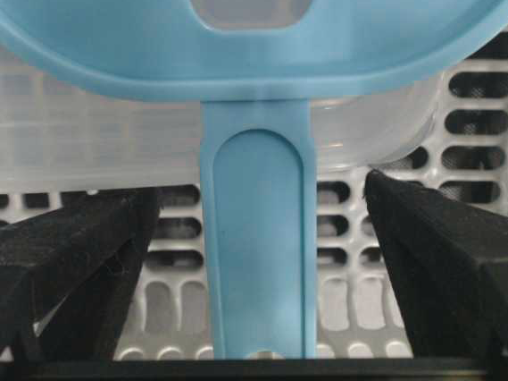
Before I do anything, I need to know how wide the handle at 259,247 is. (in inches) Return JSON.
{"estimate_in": 1.0}
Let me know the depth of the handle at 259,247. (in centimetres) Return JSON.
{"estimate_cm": 13.3}
